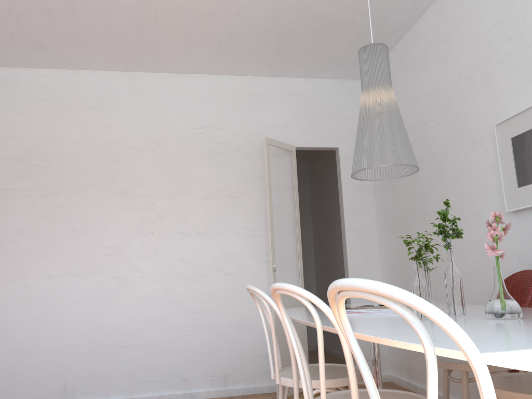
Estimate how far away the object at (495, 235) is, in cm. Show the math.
Endpoints: (500, 212), (499, 318)
True size ~ 34.4 cm
Size in pixels = sqrt((500 - 499)**2 + (318 - 212)**2) = 106 px
Focal length ~ 460 px
Depth = focal length * true size / size in pixels = 460 * 34.4 / 106 = 149.3 cm
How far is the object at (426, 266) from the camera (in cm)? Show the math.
Endpoints: (428, 231), (429, 302)
True size ~ 25.9 cm
Size in pixels = sqrt((429 - 428)**2 + (302 - 231)**2) = 71 px
Depth = focal length * true size / size in pixels = 460 * 25.9 / 71 = 167.8 cm
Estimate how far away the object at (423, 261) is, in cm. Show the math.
Endpoints: (410, 235), (438, 308)
True size ~ 26.0 cm
Size in pixels = sqrt((438 - 410)**2 + (308 - 235)**2) = 78 px
Depth = focal length * true size / size in pixels = 460 * 26.0 / 78 = 153.3 cm
